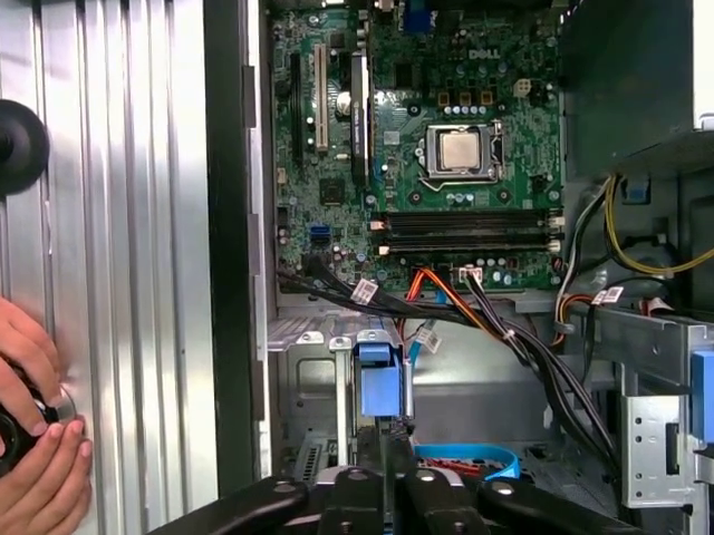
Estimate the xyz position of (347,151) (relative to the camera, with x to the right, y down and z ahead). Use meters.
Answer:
(-0.008, -0.103, 0.373)

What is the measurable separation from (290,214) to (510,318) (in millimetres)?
211

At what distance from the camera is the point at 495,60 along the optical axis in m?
0.372

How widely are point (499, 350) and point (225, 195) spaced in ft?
0.925

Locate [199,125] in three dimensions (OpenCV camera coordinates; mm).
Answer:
(-142, -133, 395)

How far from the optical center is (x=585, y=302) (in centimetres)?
34.5

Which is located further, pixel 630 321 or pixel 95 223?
pixel 95 223

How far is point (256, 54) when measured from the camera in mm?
226

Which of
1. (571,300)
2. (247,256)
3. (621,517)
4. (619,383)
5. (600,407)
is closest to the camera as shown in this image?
(247,256)

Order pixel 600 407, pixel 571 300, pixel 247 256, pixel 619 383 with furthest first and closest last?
pixel 600 407 → pixel 571 300 → pixel 619 383 → pixel 247 256

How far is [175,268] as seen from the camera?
1.308 ft

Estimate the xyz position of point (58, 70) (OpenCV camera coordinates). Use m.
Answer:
(-0.270, -0.183, 0.395)

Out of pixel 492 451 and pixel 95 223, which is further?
pixel 95 223

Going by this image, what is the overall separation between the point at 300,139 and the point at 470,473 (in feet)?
0.914

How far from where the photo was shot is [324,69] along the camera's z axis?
0.363m

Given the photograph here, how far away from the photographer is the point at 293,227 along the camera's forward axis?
375mm

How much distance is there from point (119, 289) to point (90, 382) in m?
0.091

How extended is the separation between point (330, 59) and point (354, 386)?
0.891 ft

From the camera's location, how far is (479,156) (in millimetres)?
371

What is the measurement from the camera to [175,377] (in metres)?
0.401

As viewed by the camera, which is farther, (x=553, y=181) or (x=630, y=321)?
(x=553, y=181)

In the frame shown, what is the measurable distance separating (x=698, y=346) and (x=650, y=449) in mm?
61

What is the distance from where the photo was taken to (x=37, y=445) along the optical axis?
1.200ft
